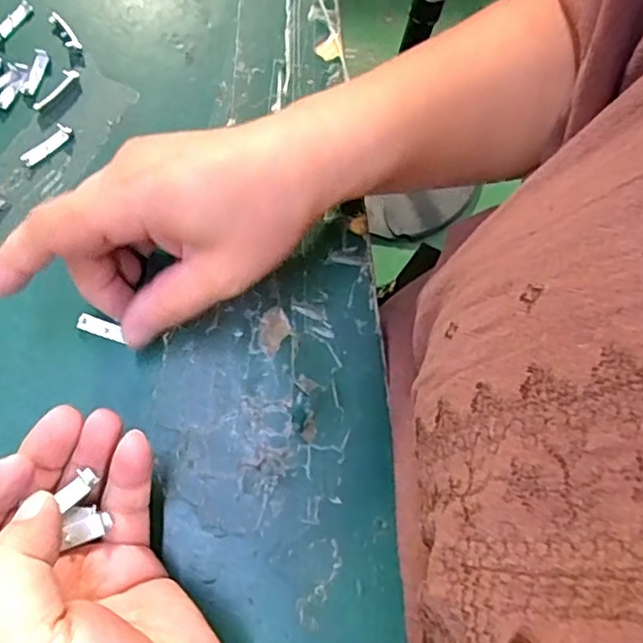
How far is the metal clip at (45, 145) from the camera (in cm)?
31.6
